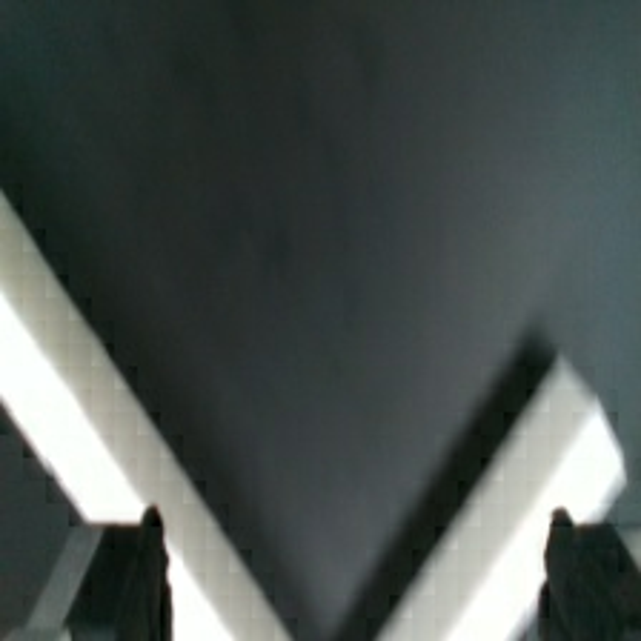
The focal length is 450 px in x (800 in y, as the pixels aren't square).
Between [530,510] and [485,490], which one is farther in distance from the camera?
[485,490]

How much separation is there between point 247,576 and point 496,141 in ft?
0.544

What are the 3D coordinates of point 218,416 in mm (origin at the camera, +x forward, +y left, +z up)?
(216, 51, -27)

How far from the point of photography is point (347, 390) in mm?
216

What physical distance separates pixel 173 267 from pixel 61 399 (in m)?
0.053

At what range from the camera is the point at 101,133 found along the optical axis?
195 millimetres

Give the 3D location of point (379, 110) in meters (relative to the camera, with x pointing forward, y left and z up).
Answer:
(0.197, -0.024, 0.050)

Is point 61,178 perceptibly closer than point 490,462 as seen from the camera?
Yes

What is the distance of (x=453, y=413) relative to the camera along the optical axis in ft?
0.722

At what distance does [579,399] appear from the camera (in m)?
0.199

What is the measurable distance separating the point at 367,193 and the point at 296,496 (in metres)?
0.091

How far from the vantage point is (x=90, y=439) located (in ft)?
0.608

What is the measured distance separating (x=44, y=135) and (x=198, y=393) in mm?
90

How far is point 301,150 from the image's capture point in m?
0.199

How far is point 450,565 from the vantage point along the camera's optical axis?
0.217 metres

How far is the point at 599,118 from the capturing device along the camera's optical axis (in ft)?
0.657

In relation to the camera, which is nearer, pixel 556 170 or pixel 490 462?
pixel 556 170

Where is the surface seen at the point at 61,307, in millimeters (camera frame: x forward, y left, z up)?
(198, 115, 2)

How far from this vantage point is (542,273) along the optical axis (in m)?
0.211

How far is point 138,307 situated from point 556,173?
7.56 inches

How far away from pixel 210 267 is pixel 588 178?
172 mm
